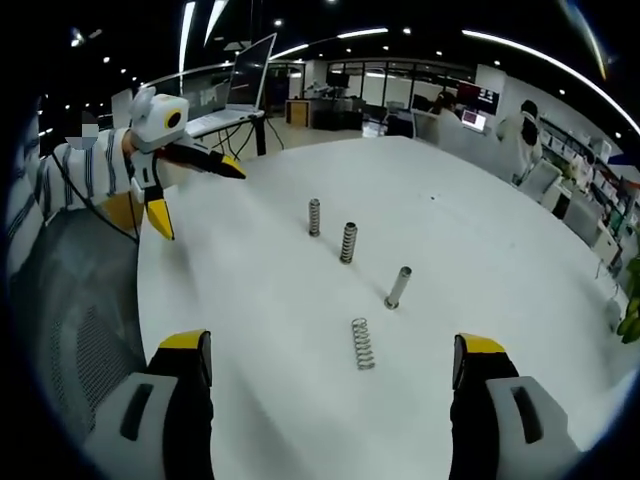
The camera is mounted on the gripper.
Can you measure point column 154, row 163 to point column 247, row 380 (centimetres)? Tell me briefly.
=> The distance from point column 154, row 163 to point column 247, row 380 is 26.7 centimetres.
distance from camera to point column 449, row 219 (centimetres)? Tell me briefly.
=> Point column 449, row 219 lies at roughly 37.8 centimetres from the camera.
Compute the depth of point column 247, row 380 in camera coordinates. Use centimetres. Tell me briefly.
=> Looking through the camera, point column 247, row 380 is about 15.6 centimetres away.
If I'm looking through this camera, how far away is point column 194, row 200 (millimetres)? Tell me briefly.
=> From the viewpoint of this photo, point column 194, row 200 is 398 millimetres away.
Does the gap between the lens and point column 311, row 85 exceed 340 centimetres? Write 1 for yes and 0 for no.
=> 1
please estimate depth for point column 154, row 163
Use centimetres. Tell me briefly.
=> Relative to the camera, point column 154, row 163 sits at a depth of 18.1 centimetres.
